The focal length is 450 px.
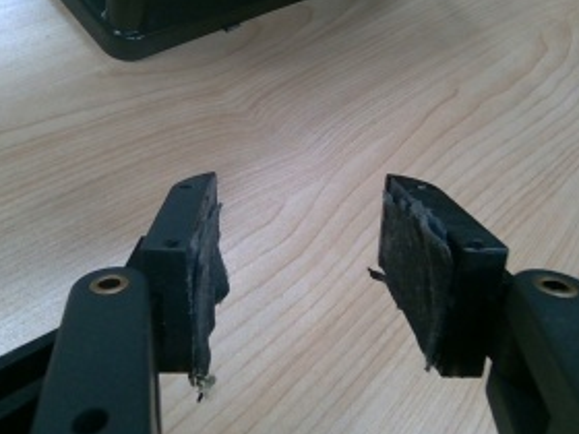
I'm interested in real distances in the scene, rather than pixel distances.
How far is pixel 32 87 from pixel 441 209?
0.171 meters

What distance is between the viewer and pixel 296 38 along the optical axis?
253mm

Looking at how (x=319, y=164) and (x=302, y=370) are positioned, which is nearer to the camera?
(x=302, y=370)

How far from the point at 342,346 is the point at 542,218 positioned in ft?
0.499

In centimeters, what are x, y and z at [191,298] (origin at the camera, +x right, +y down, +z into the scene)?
(-1.7, 1.4, 7.7)

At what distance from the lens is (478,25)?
33.3 centimetres

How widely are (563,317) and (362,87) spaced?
0.207 metres

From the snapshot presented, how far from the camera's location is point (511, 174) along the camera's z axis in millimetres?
265

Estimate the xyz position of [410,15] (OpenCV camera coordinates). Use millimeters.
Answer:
(82, -138, 308)

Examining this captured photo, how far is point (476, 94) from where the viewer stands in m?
0.291

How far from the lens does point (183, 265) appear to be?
74 millimetres

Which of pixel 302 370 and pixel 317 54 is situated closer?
pixel 302 370

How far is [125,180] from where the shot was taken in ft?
0.572

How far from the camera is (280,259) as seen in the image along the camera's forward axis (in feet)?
0.604

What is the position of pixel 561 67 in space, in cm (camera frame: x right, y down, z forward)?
(20.4, -11.3, 34.8)

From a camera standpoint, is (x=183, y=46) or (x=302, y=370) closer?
(x=302, y=370)

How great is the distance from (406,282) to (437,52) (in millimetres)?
245

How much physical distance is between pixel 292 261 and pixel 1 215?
0.361 feet

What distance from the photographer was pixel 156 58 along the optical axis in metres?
0.209

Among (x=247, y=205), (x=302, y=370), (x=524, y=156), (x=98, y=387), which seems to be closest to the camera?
(x=98, y=387)

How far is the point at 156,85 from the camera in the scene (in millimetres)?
201

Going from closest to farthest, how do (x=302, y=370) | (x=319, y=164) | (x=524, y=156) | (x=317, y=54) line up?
(x=302, y=370), (x=319, y=164), (x=317, y=54), (x=524, y=156)

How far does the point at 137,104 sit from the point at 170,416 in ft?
0.419
